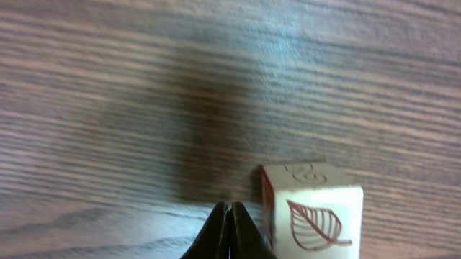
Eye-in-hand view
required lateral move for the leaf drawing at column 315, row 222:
right
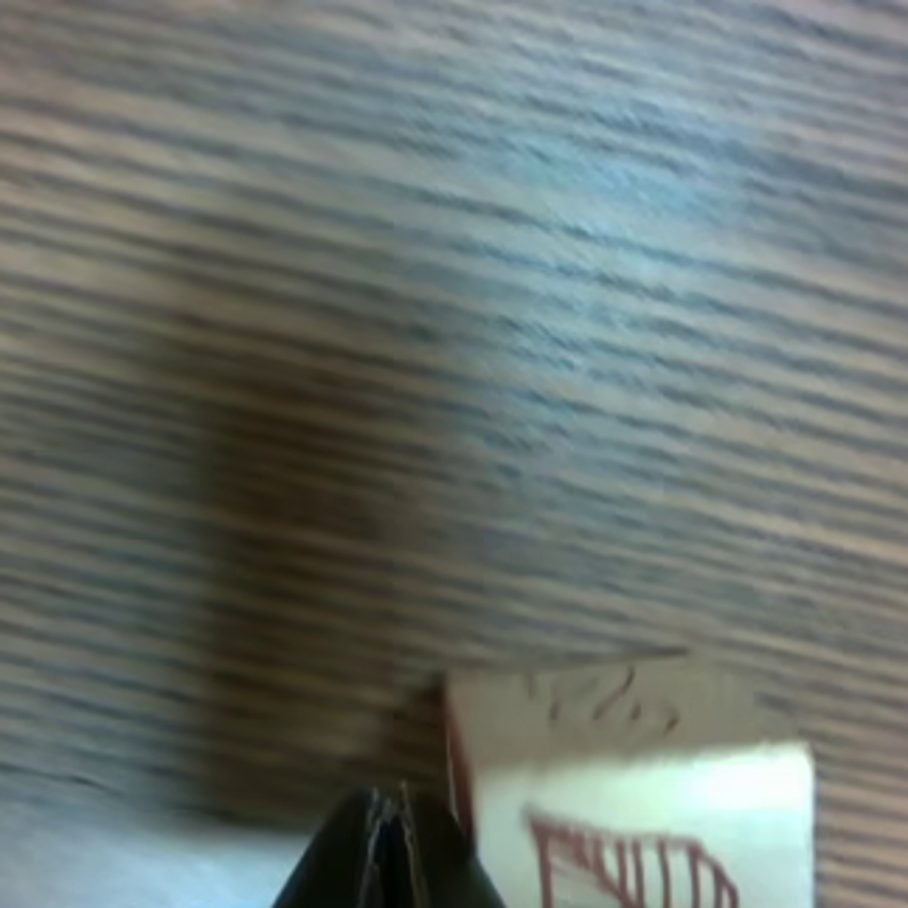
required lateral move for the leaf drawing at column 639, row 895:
right
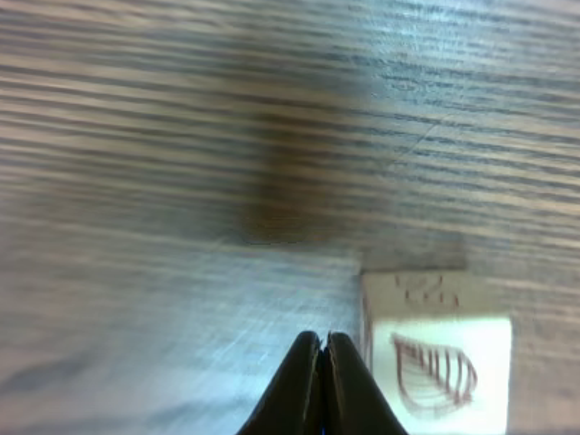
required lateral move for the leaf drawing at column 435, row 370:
right
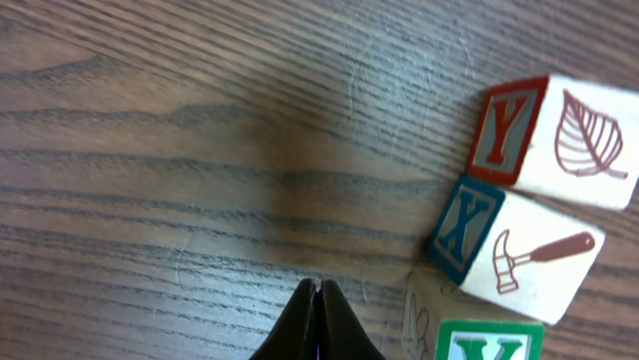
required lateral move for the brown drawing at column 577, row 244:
right
